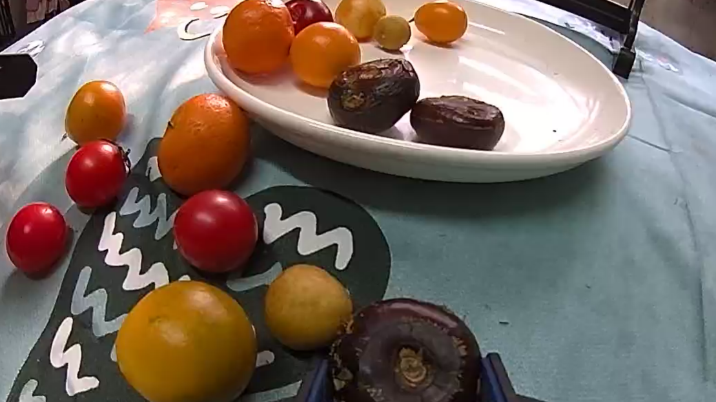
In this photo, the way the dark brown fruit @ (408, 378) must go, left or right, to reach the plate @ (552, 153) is right.
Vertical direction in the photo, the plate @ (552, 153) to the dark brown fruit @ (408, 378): down.
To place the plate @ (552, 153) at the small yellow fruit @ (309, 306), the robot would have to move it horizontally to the left in the image.
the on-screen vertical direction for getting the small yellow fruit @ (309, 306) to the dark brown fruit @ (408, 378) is down
